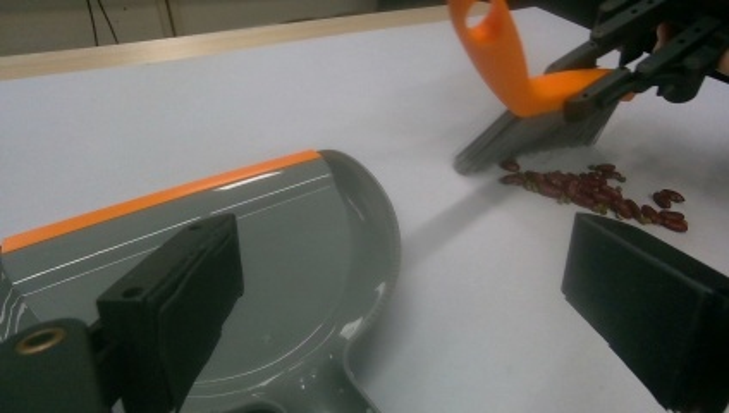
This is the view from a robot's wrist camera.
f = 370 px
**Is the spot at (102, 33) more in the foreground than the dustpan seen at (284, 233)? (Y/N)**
N.

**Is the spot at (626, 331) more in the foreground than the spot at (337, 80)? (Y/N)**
Y.

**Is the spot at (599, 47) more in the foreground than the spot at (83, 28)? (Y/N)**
Y.

